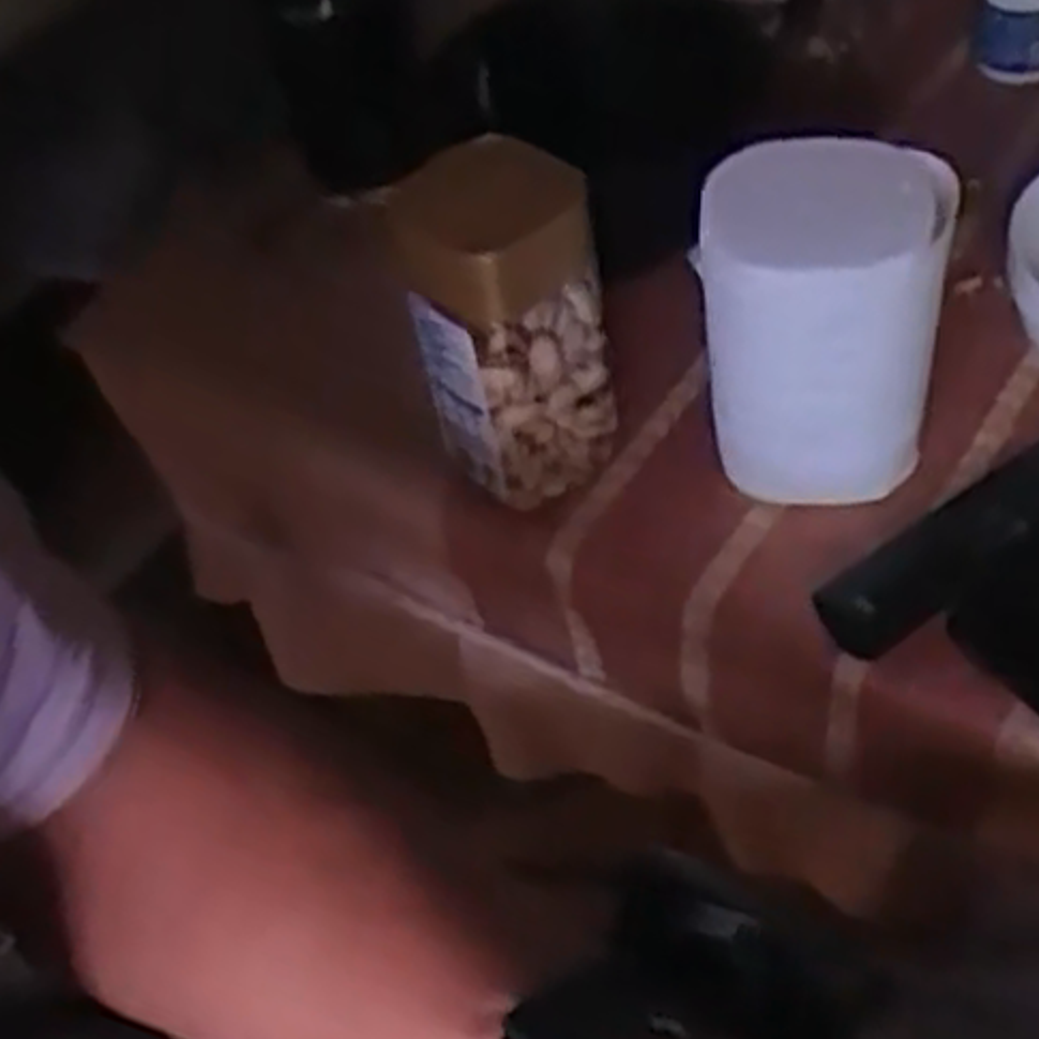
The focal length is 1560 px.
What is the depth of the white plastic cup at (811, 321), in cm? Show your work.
Opposite edges: (825, 137), (825, 504)
Physical span: about 15.1 cm
Span in pixels = 504 - 137 = 367 px
Distance from the camera = focal length * physical span / span in pixels = 1560 * 15.1 / 367 = 64.2 cm
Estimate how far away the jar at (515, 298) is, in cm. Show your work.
Opposite edges: (470, 141), (562, 495)
Physical span: about 15.0 cm
Span in pixels = sqrt((562 - 470)^2 + (495 - 141)^2) = 366 px
Distance from the camera = focal length * physical span / span in pixels = 1560 * 15.0 / 366 = 63.9 cm
